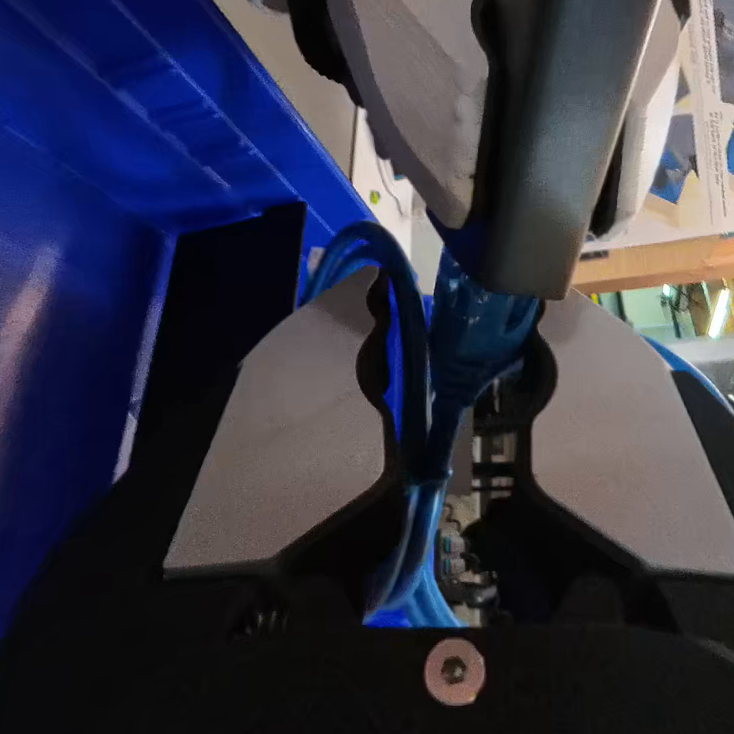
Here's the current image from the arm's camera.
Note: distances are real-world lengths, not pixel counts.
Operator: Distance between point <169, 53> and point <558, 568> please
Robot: Point <169, 53> and point <558, 568> sit about 20.1cm from each other.
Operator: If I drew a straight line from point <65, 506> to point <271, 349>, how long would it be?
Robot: Point <271, 349> lies at a distance from point <65, 506> of about 17.6cm.
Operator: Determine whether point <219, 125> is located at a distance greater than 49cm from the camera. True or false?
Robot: False
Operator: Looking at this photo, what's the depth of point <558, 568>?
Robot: Point <558, 568> sits 7.2cm from the camera.
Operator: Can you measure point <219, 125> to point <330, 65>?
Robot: The real-world distance between point <219, 125> and point <330, 65> is approximately 10.8cm.
